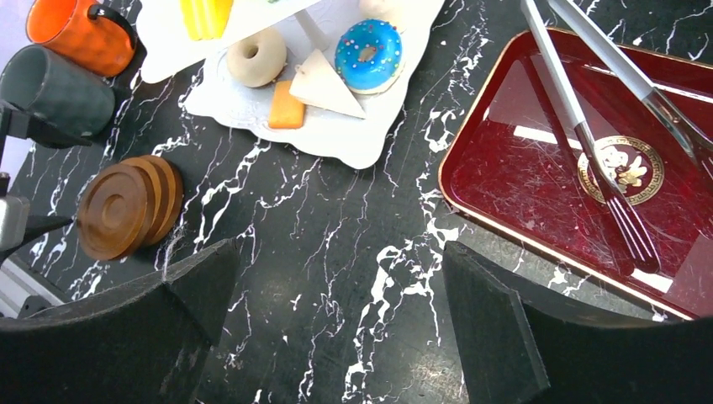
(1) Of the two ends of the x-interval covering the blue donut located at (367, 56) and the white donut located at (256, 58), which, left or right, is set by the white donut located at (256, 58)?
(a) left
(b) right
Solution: a
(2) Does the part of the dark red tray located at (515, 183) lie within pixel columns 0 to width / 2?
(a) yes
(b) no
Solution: b
